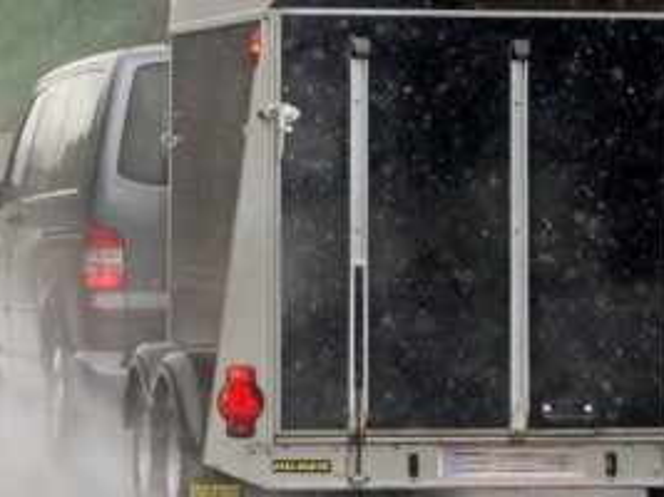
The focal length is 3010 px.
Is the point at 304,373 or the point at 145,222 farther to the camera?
the point at 145,222

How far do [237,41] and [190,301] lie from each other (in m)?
1.19

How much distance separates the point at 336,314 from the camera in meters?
9.62

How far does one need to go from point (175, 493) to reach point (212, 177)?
3.87 ft

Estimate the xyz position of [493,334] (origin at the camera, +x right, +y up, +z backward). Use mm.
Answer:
(522, -277, -9707)

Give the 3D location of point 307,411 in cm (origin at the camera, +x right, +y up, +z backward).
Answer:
(-8, -52, -964)

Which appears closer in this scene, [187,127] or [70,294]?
[187,127]

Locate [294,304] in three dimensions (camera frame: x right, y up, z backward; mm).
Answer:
(-119, -178, -9579)

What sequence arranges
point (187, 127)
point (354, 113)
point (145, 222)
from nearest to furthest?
point (354, 113) < point (187, 127) < point (145, 222)

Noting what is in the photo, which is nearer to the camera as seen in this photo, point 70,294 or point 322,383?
point 322,383

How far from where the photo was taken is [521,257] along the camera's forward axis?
31.7 ft

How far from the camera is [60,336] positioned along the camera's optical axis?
1444 centimetres

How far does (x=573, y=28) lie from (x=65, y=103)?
5.74 m

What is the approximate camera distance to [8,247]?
16.2 meters

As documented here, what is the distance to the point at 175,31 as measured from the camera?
11.5m

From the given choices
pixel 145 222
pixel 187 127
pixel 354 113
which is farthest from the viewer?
pixel 145 222

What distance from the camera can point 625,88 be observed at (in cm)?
969

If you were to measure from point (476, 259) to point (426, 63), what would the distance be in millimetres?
651

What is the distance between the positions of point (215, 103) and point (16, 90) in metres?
54.0

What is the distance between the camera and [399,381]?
31.8 feet

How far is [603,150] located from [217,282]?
1621mm

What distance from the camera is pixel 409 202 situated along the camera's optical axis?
964 centimetres

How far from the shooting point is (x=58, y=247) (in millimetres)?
14511
